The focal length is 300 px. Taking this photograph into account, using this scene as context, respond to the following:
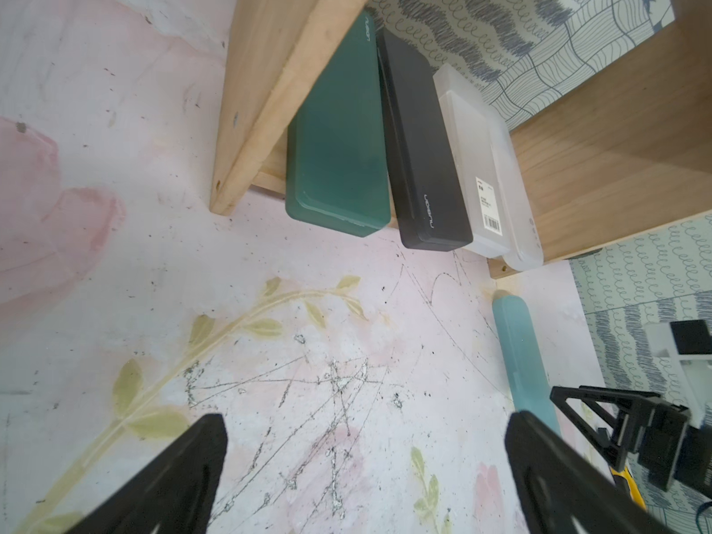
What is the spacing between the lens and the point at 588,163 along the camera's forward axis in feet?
1.174

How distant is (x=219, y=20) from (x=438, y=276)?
33.8cm

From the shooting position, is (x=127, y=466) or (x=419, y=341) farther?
(x=419, y=341)

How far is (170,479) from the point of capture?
74mm

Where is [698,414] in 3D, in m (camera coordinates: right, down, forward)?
(0.319, 0.129, 0.269)

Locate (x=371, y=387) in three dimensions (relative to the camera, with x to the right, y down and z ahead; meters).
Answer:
(0.014, 0.100, 0.267)

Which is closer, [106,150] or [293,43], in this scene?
[293,43]

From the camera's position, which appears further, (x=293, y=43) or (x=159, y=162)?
(x=159, y=162)

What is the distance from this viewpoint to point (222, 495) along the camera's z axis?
186 millimetres

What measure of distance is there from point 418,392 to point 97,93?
1.119ft

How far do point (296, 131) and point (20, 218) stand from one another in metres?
0.155

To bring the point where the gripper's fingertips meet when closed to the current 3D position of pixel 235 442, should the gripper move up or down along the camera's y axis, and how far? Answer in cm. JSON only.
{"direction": "down", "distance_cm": 5.7}

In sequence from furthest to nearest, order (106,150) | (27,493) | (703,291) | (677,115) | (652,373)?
1. (652,373)
2. (703,291)
3. (677,115)
4. (106,150)
5. (27,493)

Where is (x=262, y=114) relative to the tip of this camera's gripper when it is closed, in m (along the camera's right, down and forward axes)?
(-0.049, -0.118, 0.049)

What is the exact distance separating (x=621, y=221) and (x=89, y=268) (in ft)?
1.577

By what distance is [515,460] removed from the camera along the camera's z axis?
94 millimetres

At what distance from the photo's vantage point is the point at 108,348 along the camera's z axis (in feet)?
0.572

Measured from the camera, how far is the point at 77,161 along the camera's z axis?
0.620 ft

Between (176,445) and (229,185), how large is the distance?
152mm

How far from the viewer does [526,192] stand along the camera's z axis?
0.419 metres

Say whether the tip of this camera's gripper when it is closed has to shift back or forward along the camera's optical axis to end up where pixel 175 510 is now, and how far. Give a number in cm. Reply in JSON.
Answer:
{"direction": "back", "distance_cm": 1.7}

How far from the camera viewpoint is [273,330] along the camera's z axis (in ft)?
0.756

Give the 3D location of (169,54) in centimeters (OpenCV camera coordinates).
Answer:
(-15.0, -16.2, 24.4)

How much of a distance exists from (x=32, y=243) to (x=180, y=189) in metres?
0.081

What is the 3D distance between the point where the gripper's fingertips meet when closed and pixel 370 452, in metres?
0.180

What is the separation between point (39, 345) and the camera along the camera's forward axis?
159 mm

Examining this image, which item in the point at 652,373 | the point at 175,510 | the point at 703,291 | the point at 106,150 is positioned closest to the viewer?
the point at 175,510
